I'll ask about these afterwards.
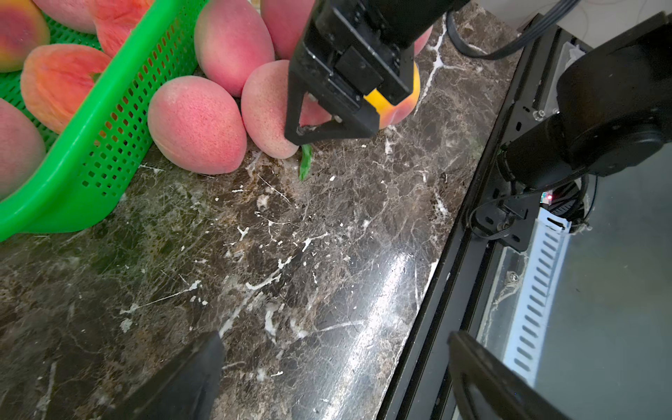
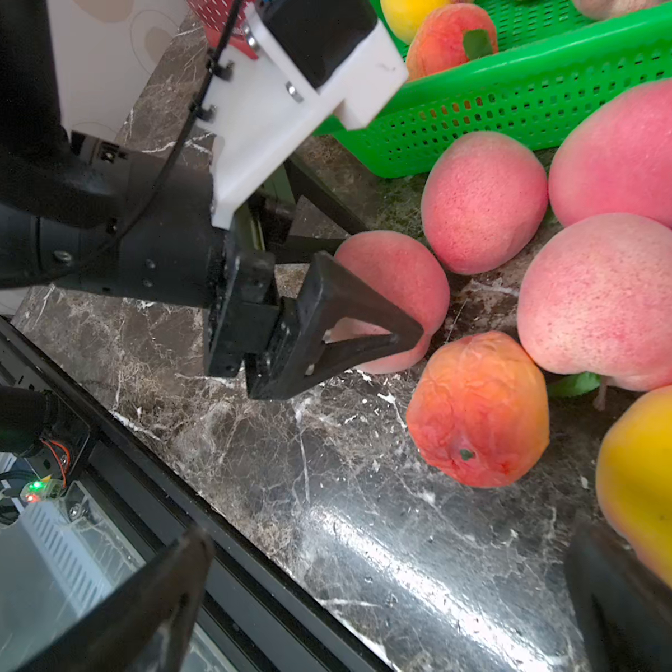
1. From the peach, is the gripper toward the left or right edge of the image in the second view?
left
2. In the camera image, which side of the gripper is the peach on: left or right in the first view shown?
left
